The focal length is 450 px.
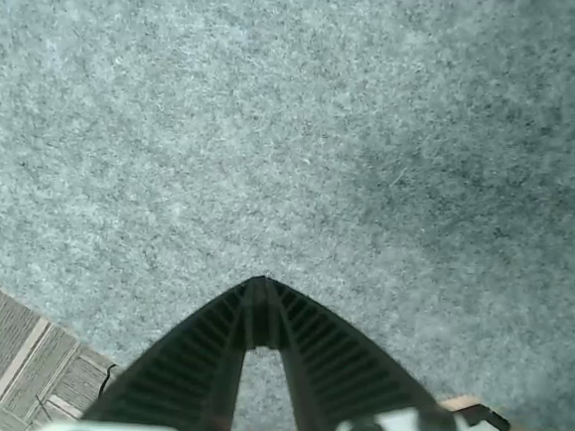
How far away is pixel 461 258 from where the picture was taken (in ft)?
0.61

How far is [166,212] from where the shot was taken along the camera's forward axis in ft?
0.63

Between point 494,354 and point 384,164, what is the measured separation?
0.10 m

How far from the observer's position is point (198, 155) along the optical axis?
0.18 metres

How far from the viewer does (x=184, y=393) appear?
0.275ft

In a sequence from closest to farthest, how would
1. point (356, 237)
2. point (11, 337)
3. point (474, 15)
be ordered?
1. point (474, 15)
2. point (356, 237)
3. point (11, 337)

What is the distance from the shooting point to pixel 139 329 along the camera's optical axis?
208 mm

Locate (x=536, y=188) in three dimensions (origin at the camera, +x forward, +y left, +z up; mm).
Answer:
(174, -97, 11)

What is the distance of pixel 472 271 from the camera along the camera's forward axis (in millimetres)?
186

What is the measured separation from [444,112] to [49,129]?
0.16 m

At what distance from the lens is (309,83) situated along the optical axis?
0.17 meters

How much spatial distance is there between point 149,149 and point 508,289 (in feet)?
0.52

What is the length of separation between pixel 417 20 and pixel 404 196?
0.07 meters

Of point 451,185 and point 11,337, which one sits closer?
point 451,185

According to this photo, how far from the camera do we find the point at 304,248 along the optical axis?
19.0cm

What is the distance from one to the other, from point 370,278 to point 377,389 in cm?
11.0

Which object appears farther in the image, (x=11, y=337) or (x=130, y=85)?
(x=11, y=337)

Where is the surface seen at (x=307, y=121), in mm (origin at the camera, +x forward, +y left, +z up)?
(175, -8, 37)

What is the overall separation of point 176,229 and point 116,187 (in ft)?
0.10

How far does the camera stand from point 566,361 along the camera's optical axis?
7.54 inches

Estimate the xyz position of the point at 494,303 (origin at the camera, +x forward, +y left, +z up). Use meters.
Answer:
(0.188, -0.087, -0.037)

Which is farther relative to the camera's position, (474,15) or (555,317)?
(555,317)

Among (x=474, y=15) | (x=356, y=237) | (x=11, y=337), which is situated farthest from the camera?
(x=11, y=337)
